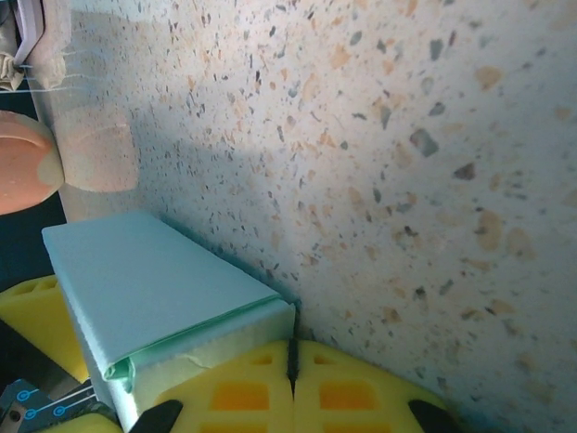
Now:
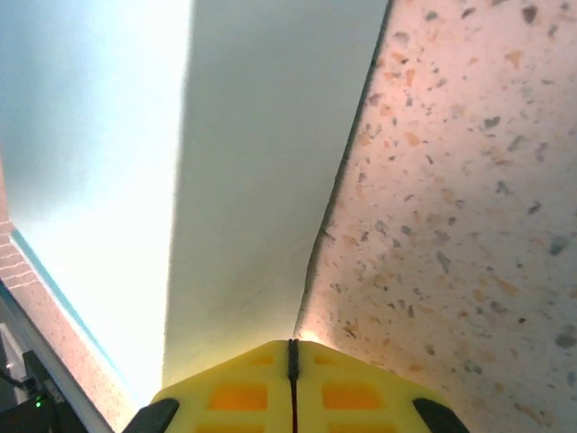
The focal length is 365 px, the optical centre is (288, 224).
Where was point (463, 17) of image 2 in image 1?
out of view
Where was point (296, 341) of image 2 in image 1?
on the gripper
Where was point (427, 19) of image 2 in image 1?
out of view
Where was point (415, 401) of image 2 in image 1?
on the gripper
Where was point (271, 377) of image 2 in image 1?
on the gripper
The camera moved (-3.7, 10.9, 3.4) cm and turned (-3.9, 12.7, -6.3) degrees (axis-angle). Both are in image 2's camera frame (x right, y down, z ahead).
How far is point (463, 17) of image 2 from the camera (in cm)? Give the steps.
Same point in image 1: out of view, so can't triangulate
Estimated depth ≈ 6.2 cm
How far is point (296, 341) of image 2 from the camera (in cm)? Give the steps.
Same point in image 1: it moves with the camera, so can't triangulate
Estimated depth ≈ 8.8 cm
